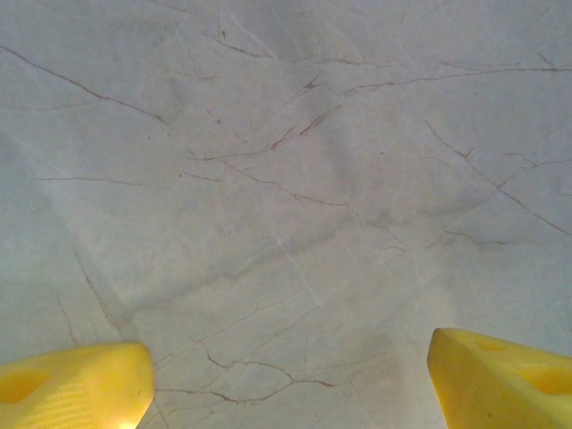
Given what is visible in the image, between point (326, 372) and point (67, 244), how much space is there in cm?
7.5

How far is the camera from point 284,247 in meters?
0.093

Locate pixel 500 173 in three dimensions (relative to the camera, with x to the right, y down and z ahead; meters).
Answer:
(0.065, -0.012, 0.103)

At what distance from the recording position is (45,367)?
0.231ft

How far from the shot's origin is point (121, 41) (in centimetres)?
8.2

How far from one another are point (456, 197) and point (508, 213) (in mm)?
19

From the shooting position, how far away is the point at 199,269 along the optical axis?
89 mm

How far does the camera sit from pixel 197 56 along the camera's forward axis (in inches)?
3.35

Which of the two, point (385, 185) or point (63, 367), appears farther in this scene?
point (385, 185)

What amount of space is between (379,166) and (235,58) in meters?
0.047

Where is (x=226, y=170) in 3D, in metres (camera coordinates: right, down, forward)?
(-0.014, -0.011, 0.089)

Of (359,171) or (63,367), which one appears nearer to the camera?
(63,367)

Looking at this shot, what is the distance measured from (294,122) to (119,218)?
1.95 inches

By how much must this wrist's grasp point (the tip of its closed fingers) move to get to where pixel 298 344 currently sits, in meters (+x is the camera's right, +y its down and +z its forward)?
(0.004, 0.000, 0.003)

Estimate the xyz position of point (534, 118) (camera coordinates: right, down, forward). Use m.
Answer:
(0.076, -0.029, 0.104)

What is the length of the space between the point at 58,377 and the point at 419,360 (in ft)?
0.302

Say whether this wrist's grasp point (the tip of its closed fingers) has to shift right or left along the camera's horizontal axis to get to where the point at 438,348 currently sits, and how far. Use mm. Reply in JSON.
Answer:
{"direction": "right", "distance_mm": 39}

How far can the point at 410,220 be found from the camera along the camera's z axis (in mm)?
99

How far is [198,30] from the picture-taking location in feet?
0.278

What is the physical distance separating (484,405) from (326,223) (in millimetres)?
52

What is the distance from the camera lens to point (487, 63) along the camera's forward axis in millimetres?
100

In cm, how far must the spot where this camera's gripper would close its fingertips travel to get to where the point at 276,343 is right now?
0.3

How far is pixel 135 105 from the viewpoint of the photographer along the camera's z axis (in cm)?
8.3

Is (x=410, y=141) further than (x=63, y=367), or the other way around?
(x=410, y=141)
